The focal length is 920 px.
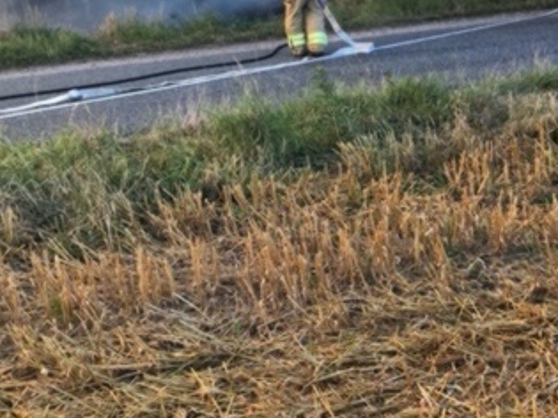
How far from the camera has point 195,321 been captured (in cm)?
296

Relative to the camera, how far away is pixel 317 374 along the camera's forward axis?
2569 millimetres

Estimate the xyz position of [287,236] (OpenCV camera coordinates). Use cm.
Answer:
(3, 10, 336)

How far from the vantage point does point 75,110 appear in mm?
6766

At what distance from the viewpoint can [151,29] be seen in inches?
453

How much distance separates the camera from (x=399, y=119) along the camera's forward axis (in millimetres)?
4924

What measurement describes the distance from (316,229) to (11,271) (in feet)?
3.61

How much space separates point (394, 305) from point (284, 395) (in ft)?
1.95

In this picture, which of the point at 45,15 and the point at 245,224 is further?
the point at 45,15

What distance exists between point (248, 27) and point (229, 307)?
30.9 ft

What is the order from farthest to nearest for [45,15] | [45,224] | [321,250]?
[45,15]
[45,224]
[321,250]

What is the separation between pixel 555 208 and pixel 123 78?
19.1ft

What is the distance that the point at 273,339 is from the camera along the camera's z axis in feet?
9.21

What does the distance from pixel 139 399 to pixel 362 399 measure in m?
0.59

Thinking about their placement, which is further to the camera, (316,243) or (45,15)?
(45,15)

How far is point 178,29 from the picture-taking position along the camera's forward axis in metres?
11.7

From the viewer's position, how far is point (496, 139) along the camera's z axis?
4534 millimetres

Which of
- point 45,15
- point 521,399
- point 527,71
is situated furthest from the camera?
point 45,15

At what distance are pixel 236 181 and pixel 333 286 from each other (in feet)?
3.74

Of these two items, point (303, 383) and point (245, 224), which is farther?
point (245, 224)

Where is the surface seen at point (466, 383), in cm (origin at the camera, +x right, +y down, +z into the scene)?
(50, 46, 248)

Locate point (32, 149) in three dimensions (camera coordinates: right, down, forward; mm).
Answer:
(-1265, -308, 4794)

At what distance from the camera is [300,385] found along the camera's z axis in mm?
2533
